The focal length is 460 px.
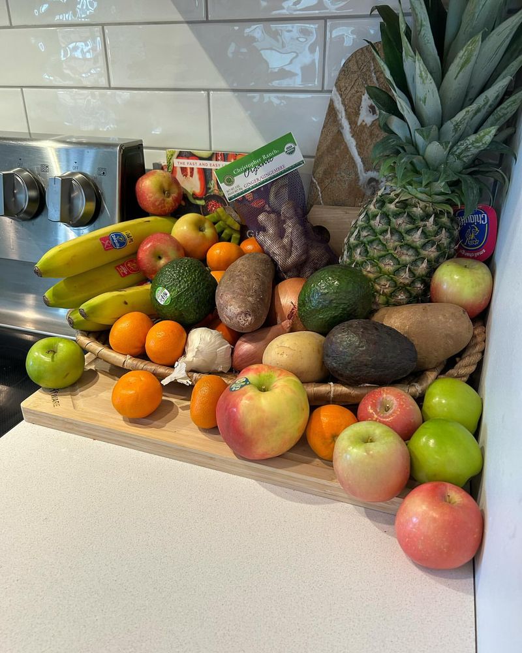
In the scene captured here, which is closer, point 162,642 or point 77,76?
point 162,642

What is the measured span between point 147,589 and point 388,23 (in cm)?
88

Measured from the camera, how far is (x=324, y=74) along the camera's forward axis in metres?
0.92

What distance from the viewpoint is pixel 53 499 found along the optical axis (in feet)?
1.94

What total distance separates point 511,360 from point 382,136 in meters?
0.59

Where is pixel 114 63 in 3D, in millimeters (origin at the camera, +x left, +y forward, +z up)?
(339, 1062, 610)

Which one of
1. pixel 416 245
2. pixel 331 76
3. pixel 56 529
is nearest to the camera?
pixel 56 529

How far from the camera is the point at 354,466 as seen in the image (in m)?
0.54

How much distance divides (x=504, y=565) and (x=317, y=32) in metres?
0.93

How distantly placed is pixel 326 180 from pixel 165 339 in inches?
19.3

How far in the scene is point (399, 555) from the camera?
1.72 feet

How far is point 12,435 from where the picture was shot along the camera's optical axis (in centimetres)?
71

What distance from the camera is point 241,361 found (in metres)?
0.77

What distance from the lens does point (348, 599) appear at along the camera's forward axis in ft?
1.56

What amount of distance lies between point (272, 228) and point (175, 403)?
388 mm

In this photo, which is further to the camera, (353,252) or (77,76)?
(77,76)

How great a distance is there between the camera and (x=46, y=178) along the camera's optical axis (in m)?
1.00

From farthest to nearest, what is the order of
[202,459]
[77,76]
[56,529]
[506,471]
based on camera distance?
[77,76]
[202,459]
[56,529]
[506,471]

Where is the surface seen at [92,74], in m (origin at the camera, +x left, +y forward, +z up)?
(0.40, 1.09, 0.60)

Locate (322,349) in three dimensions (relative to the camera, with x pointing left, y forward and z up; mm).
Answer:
(-95, 704, -35)

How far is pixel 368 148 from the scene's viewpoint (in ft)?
3.02

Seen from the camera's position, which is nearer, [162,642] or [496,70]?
[162,642]

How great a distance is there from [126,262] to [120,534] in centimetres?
59
